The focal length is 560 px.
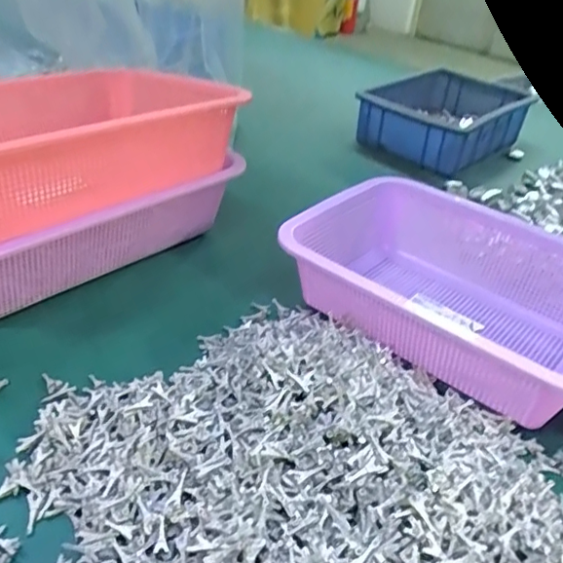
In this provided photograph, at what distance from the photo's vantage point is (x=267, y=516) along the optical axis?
0.301 metres

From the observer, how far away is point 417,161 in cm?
78.5

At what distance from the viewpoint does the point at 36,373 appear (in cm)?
40.6

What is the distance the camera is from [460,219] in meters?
0.598

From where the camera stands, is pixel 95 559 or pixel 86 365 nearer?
pixel 95 559

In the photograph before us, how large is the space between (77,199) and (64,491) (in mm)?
253

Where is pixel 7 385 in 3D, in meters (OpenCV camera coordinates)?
(-0.192, 0.073, 0.393)

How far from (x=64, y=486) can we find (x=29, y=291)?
18.0cm

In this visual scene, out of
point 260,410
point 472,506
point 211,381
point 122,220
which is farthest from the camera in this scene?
point 122,220

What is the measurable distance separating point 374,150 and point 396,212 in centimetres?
26.8

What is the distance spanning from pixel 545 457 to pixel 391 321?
0.140 m

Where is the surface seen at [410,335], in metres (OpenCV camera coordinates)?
(0.099, 0.041, 0.429)

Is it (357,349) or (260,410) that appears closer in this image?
(260,410)

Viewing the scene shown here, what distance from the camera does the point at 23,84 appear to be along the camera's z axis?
0.506 m

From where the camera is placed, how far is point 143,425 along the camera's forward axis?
1.164 ft

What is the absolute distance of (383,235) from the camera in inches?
22.73

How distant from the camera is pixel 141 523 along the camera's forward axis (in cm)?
30.3

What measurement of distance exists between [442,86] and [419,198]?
43.5 cm

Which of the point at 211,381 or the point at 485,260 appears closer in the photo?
the point at 211,381

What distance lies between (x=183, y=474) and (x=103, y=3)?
1.949 feet

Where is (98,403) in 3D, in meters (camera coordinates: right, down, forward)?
(-0.123, 0.082, 0.378)

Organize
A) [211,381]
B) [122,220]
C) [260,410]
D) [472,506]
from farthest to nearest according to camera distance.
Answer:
[122,220]
[211,381]
[260,410]
[472,506]

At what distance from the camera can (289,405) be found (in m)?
0.340
